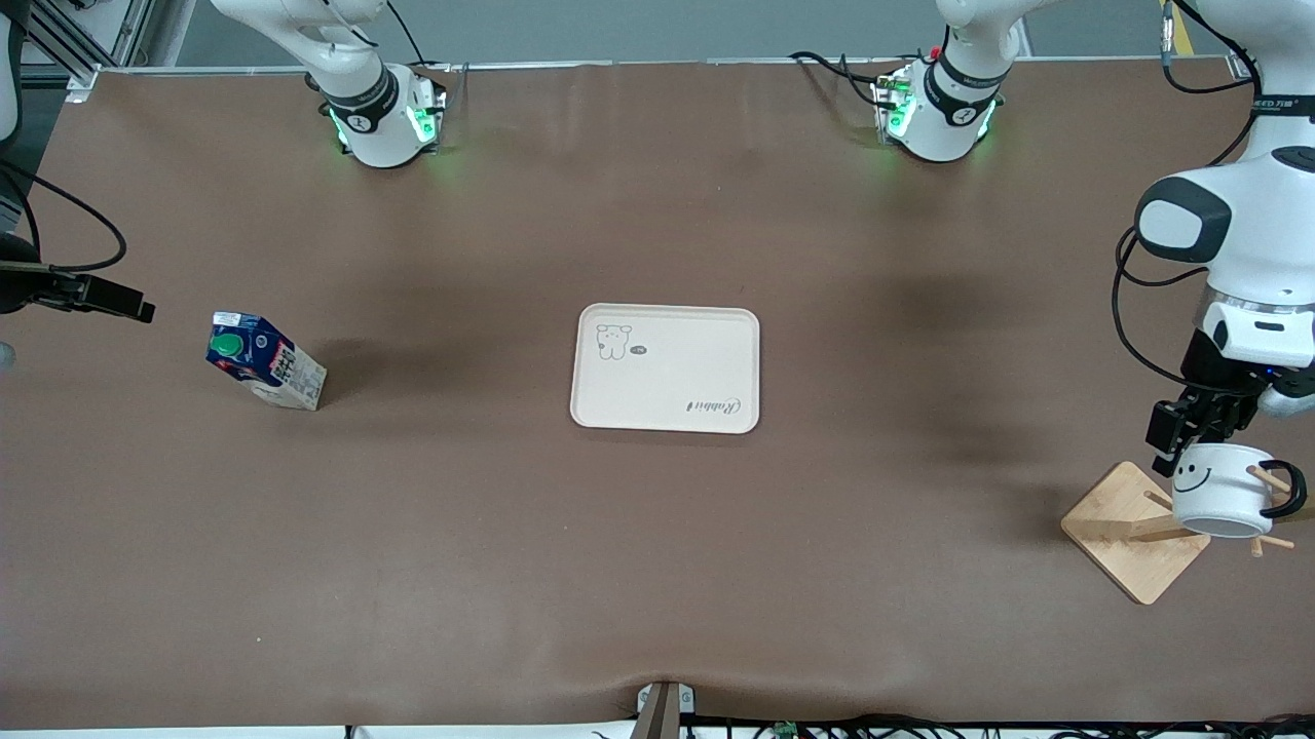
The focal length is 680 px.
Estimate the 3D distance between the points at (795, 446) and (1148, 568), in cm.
53.2
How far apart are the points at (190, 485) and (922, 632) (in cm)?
114.8
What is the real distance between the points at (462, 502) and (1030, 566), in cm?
86.8
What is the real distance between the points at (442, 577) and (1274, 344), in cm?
103.7
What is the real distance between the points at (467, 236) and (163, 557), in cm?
70.2
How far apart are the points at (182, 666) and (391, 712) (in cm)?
32.3
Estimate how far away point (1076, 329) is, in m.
1.149
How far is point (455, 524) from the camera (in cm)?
104.8
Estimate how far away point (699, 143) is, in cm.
127.8
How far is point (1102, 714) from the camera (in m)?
0.933
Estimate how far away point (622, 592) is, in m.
1.009
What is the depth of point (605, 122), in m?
1.298
